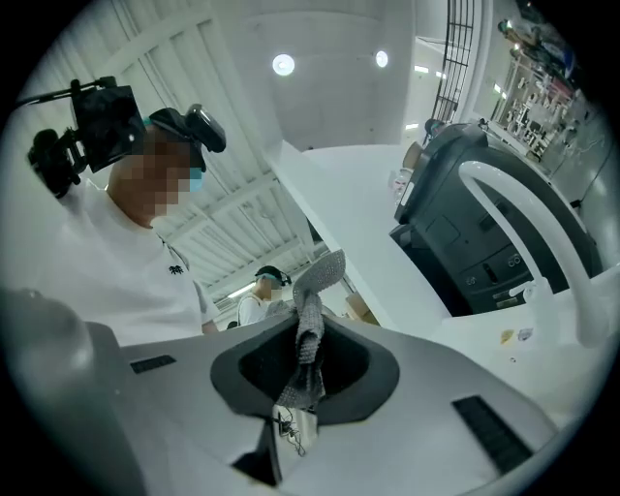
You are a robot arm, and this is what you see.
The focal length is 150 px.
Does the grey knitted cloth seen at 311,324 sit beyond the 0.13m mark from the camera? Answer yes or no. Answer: No.
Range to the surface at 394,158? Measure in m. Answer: 2.25m.
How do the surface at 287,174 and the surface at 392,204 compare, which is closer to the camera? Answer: The surface at 287,174.
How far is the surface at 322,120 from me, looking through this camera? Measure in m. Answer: 3.21m.
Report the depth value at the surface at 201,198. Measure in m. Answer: 1.55m.
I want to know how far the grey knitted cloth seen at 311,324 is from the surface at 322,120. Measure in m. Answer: 4.62m.
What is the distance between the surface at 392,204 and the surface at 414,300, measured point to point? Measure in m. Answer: 1.65m.
